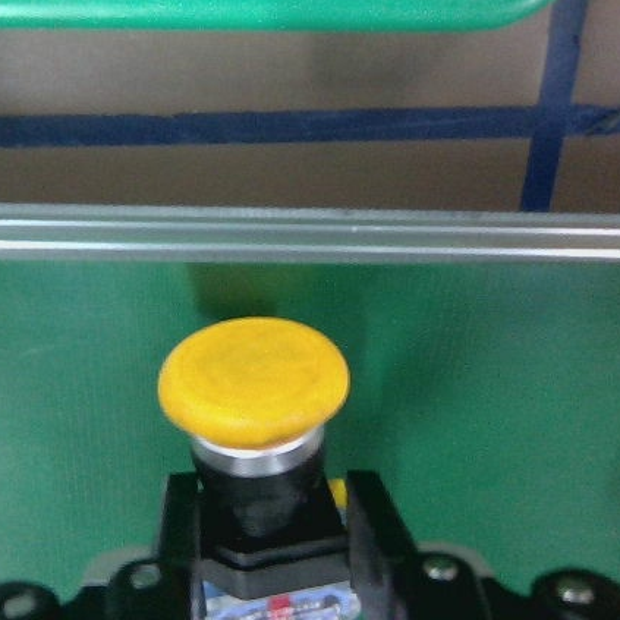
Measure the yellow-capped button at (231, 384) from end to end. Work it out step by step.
Actual size: about 3.9 cm
Endpoints: (159, 384), (348, 384)
Size in pixels = 348 - 159 = 189 px
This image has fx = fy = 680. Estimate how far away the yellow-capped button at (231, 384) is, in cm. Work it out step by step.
Depth = focal length * actual size / size in pixels = 680 * 3.9 / 189 = 14.0 cm
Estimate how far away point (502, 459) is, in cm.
17.9
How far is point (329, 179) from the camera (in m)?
0.217
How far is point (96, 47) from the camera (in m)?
0.199
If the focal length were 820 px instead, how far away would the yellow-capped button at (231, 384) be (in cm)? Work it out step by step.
Depth = focal length * actual size / size in pixels = 820 * 3.9 / 189 = 16.9 cm
